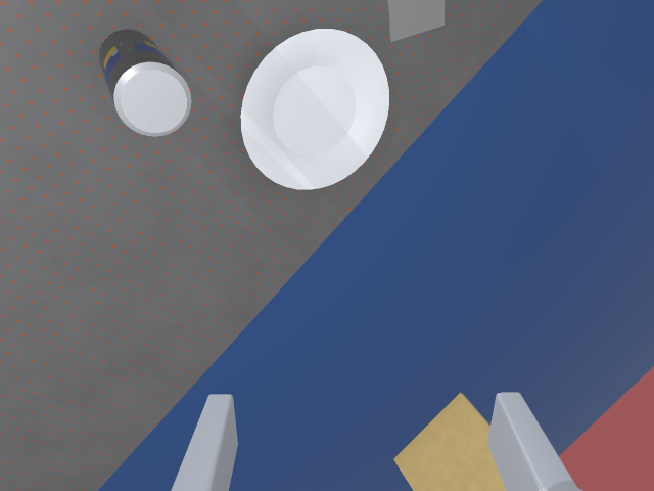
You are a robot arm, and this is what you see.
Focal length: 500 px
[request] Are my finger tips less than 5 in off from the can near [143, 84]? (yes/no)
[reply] No
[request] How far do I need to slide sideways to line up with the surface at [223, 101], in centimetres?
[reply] Left 11.3 cm
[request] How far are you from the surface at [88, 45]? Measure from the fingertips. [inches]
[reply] 17.0 in
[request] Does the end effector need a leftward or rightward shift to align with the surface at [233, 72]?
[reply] Left
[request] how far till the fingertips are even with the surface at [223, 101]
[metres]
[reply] 0.426 m
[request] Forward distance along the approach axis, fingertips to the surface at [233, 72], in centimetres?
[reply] 42.7 cm
